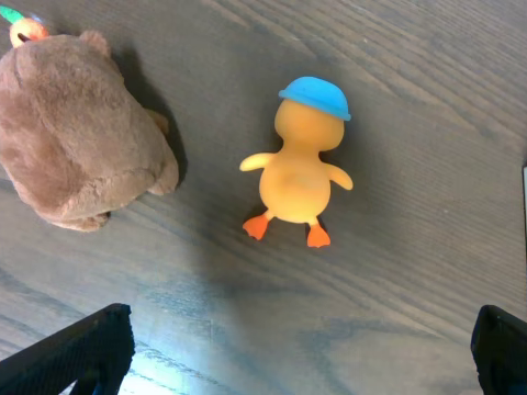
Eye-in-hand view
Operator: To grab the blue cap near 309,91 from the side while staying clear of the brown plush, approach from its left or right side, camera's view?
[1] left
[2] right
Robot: 2
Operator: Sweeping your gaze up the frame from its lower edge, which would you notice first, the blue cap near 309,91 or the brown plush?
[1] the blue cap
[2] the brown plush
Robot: 2
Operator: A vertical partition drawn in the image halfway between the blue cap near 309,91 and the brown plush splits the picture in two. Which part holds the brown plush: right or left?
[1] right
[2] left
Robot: 2
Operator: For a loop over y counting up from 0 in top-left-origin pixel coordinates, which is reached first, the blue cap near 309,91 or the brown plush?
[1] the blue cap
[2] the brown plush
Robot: 1
